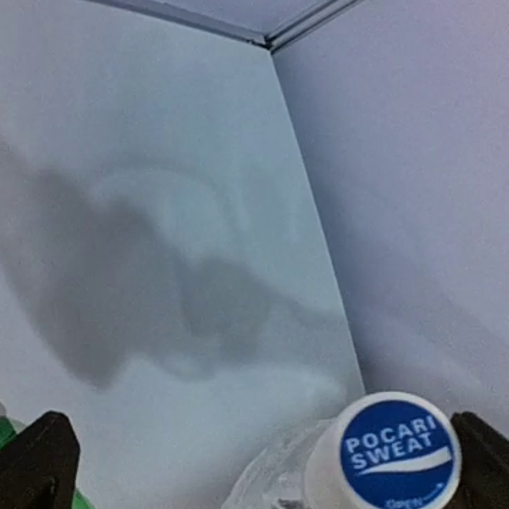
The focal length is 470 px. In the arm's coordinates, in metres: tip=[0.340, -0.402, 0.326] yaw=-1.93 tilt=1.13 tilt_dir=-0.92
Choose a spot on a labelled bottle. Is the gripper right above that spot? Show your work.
Labelled bottle: pixel (362, 475)
Where the gripper would land: (257, 446)
Offset right in the picture: about 0.003 m
Offset up in the picture: about -0.005 m
Picture right, in the arm's axes = (cos(yaw), sin(yaw)) = (cos(-1.93), sin(-1.93)) = (-0.352, -0.936)
Picture up, in the arm's axes = (-sin(yaw), cos(yaw)) = (0.936, -0.352)
Move = offset right * picture right + offset up * picture up = 0.003 * (-0.352, -0.936) + (-0.005) * (0.936, -0.352) = (-0.006, -0.001) m
Goal = tip + move = (0.340, -0.402) + (-0.006, -0.001) = (0.334, -0.403) m
Length of the move = sqrt((-0.006)^2 + (-0.001)^2) = 0.006 m
Lined up (within 0.02 m)? 0.006 < 0.02, so yes
